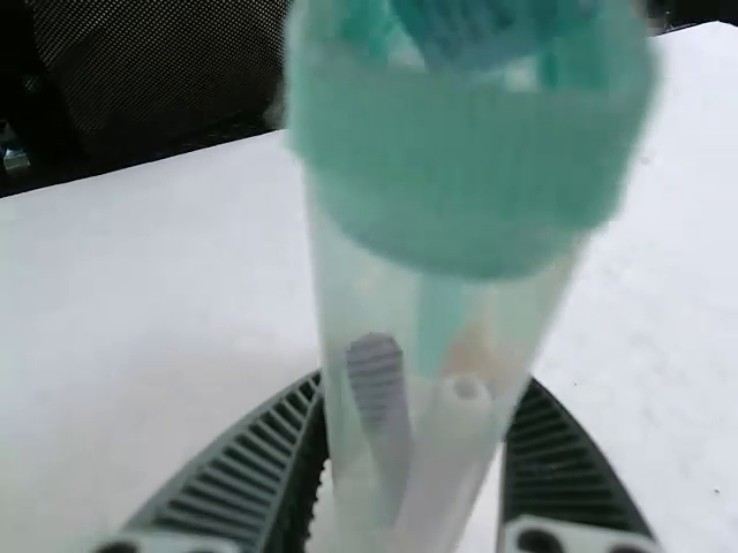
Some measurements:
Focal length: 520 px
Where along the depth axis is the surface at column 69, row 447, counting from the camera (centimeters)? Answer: Looks like 25.2 cm.
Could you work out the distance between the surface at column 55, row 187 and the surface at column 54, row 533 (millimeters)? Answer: Best guess: 263 mm.
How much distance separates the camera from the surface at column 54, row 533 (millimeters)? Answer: It's about 225 mm away.
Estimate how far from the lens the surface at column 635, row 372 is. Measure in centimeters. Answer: 26.1 cm.
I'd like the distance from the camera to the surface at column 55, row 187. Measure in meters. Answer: It's roughly 0.391 m from the lens.
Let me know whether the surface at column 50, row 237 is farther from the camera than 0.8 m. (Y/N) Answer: N.
